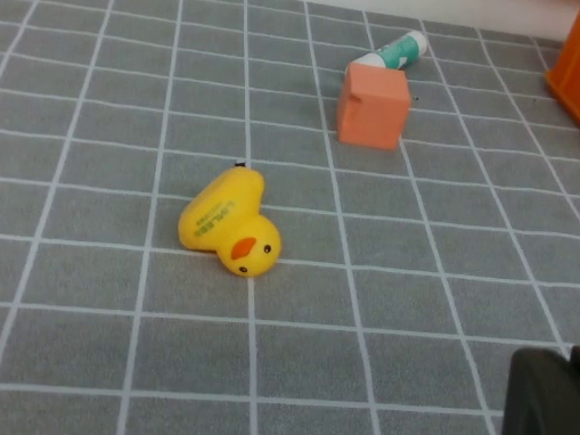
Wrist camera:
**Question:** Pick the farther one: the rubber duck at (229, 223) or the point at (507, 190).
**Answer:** The point at (507, 190).

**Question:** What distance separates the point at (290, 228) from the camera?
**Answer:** 14.3 inches.

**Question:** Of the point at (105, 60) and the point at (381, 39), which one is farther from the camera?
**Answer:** The point at (381, 39).

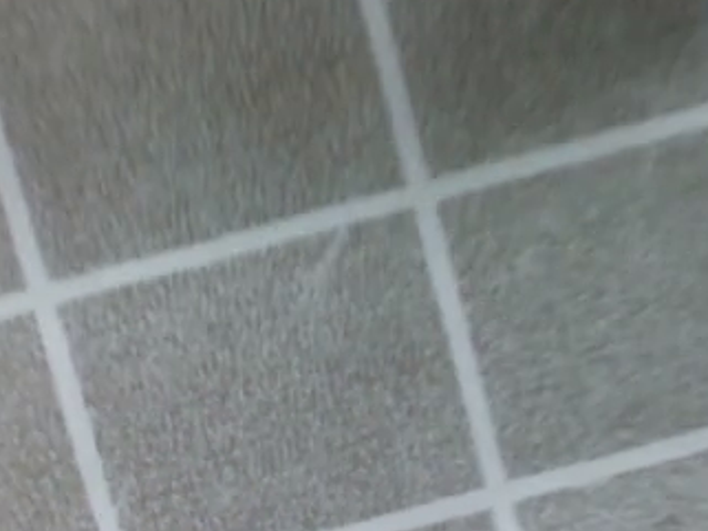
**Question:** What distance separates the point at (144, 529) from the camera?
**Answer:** 6.7 inches.

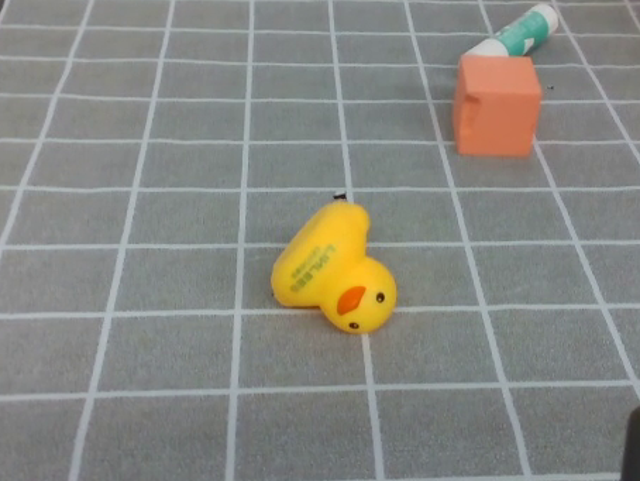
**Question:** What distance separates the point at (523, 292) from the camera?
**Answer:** 14.0 inches.

